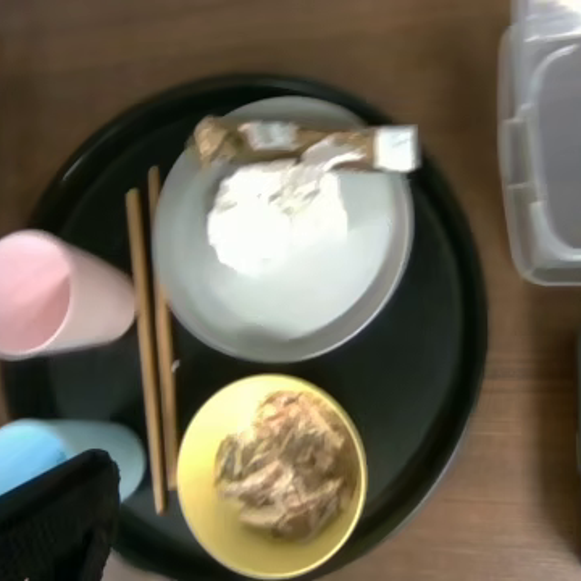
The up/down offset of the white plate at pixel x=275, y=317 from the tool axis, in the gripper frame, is 0.10 m down.
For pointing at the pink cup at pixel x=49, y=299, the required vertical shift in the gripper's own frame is down.
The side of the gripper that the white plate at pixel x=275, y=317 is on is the left.
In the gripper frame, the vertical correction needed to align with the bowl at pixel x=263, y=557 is 0.21 m down.
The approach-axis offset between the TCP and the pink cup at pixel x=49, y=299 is 0.25 m.
